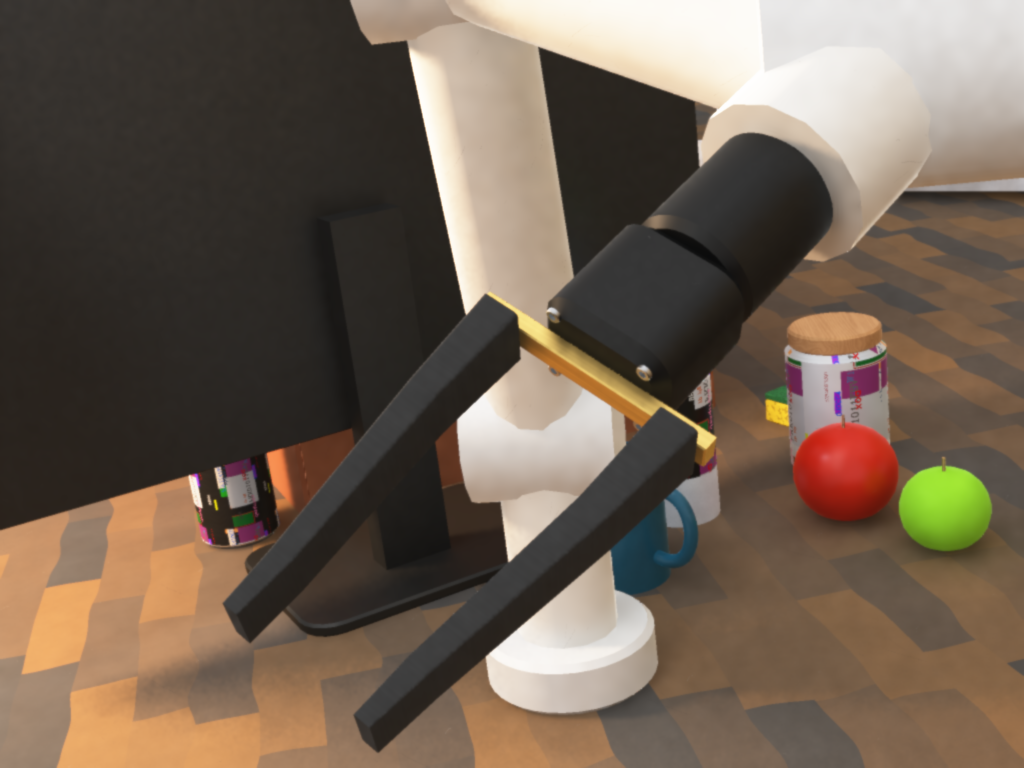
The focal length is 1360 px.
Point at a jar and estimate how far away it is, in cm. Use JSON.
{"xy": [835, 374], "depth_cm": 107.6}
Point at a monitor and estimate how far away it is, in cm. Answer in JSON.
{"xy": [258, 259], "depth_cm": 95.6}
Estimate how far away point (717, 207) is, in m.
0.42
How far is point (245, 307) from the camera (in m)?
0.96
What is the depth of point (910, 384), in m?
1.31
